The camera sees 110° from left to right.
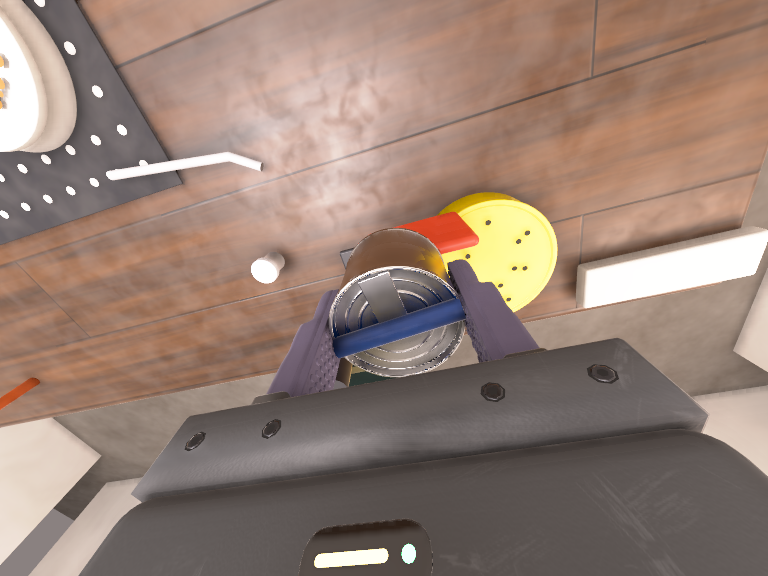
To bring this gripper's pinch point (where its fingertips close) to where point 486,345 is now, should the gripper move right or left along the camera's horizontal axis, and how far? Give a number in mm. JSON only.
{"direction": "right", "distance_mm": 26}

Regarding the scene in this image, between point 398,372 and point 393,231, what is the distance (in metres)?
0.076

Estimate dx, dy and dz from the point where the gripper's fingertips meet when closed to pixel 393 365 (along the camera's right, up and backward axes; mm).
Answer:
(-2, -38, 15)

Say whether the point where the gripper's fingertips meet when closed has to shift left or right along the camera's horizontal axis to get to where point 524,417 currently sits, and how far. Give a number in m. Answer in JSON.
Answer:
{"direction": "right", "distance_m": 0.019}

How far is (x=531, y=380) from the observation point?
55 millimetres

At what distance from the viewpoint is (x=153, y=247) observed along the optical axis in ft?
1.199

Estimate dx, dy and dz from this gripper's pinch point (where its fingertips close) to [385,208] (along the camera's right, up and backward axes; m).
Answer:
(-0.005, 0.100, -0.181)

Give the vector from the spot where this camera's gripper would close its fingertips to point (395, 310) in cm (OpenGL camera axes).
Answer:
(-0.2, -0.8, 3.4)

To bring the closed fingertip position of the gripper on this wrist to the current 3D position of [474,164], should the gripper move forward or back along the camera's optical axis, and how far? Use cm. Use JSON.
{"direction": "forward", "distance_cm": 15.5}

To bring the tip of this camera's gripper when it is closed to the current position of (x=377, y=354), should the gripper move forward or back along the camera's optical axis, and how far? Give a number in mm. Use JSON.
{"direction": "back", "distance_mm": 18}

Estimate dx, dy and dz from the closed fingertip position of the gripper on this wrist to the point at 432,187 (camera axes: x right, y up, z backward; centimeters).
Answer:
(5.1, 12.1, -16.8)

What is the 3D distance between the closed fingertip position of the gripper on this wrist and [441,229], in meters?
0.116

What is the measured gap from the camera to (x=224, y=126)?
0.970 feet

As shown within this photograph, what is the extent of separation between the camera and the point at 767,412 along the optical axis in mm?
1345

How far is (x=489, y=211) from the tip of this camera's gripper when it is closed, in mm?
193

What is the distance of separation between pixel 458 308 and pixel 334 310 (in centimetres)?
5.3

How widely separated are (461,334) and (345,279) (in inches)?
2.31

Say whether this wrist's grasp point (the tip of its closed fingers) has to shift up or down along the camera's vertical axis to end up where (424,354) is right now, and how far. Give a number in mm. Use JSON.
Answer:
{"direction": "down", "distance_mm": 31}

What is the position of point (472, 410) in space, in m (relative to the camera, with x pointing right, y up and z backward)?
(0.017, -0.024, -0.053)

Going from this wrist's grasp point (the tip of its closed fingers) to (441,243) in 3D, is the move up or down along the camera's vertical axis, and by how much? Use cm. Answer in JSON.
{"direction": "up", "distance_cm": 3.7}
